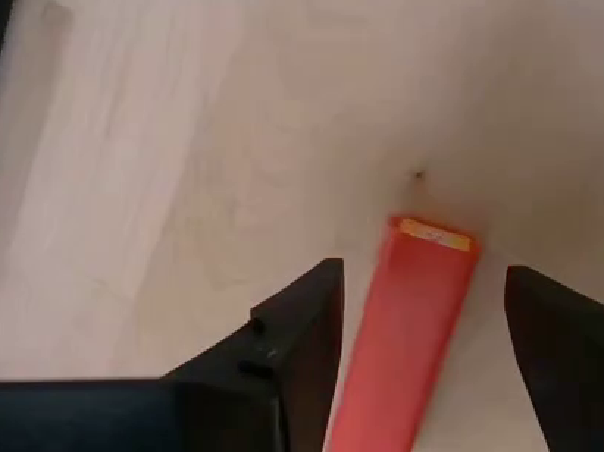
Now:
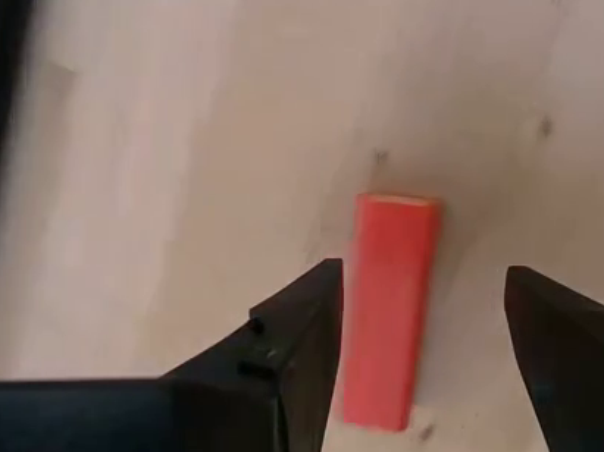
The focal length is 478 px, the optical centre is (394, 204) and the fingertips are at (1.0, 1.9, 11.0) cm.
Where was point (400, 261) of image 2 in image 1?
[426, 298]
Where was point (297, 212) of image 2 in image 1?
[312, 220]
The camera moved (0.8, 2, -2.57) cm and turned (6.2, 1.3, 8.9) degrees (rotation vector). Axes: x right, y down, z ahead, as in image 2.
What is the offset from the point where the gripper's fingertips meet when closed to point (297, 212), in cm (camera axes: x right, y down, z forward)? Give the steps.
Same point in image 1: (312, 220)
Lens distortion: small
Corrected for the turn = (312, 220) rotated by (-6.2, -1.3, -8.9) degrees = (307, 286)
Shift in y = 286 - 212 = 74 px
Pixels from centre = 286 - 204 = 82 px
Depth = (focal length * move down - pixels from centre * move ahead) / shift = (478 * 2 - 82 * (-2.57)) / 74 = (956 - (-210.74)) / 74 = 1166.74 / 74 = 15.8 cm
Right of the camera = (x - centre x) * depth / focal length = (297 - 394) * 15.8 / 478 = -3.2 cm
Down from the camera = (y - centre y) * depth / focal length = (212 - 204) * 15.8 / 478 = 0.3 cm
From the fingertips = (right, down, depth) - fingertips = (-3.2, 0.3, 15.8) - (1.0, 1.9, 11.0) = (-4.2, -1.6, 4.8) cm
If I closed now, would that point be between the fingertips? no
